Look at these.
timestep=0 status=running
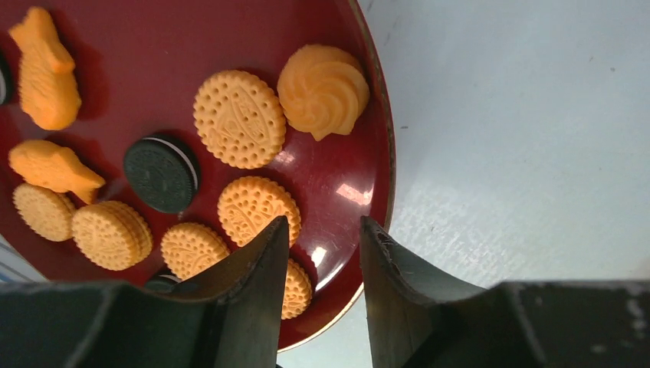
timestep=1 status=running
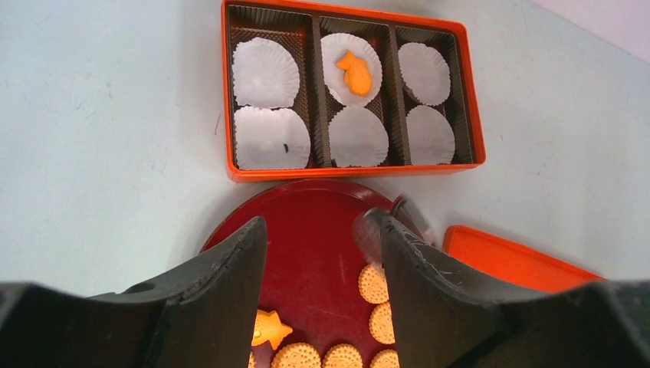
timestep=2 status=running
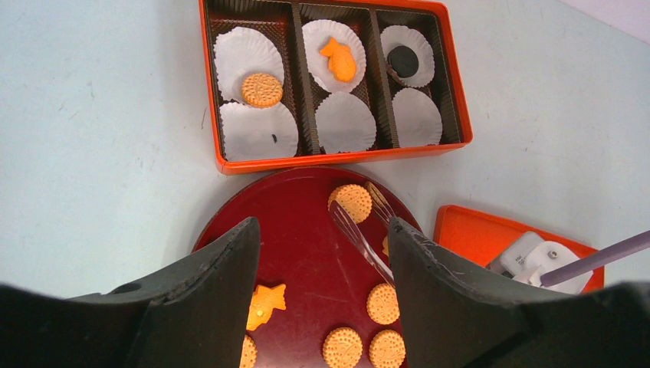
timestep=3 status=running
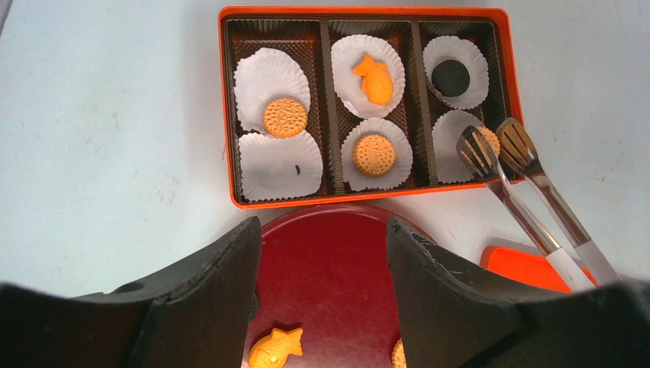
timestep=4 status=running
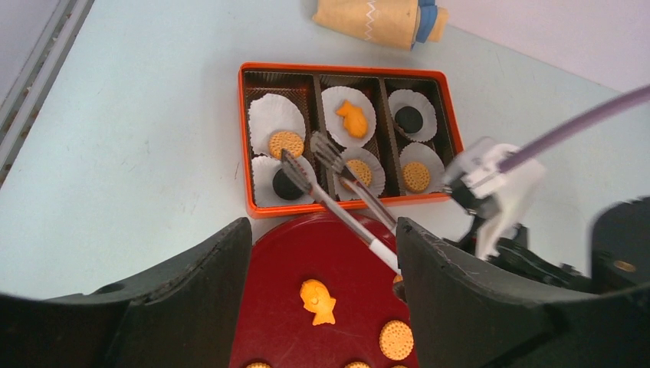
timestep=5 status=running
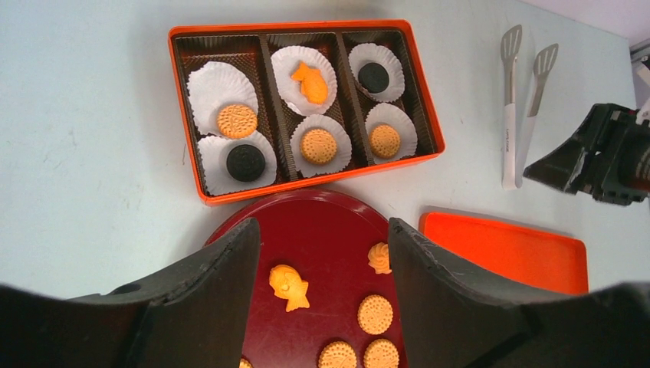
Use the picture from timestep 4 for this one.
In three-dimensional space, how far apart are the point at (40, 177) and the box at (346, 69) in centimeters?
40.8 cm

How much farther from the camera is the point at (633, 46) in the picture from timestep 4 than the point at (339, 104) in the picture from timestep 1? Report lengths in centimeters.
18.4 cm

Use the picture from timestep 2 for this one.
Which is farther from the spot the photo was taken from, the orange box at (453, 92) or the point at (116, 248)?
the orange box at (453, 92)

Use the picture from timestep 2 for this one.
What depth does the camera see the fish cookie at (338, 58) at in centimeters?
42.9 cm

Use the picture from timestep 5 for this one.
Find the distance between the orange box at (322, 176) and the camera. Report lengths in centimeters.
38.5 cm

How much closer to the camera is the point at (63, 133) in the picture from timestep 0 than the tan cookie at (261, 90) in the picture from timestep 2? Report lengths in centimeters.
17.9 cm

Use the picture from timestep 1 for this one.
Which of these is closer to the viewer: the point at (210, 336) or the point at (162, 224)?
the point at (210, 336)

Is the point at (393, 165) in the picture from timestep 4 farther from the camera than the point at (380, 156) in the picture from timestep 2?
yes

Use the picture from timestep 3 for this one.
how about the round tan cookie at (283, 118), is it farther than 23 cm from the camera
yes

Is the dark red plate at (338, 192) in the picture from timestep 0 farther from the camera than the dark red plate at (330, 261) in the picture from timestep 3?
no

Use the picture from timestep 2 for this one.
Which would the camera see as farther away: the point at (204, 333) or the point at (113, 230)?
the point at (113, 230)

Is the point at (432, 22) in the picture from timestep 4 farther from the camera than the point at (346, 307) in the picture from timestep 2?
yes

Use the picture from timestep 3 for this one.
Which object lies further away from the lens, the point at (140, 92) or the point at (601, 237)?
the point at (601, 237)

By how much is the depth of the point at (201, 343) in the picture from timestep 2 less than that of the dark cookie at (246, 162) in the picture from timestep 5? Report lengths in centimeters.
32.4 cm

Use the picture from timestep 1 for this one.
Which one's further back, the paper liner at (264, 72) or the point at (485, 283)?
the paper liner at (264, 72)

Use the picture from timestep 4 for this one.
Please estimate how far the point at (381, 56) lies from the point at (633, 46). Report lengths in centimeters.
48.2 cm

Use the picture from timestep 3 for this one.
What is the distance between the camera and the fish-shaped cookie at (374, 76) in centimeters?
38.2 cm

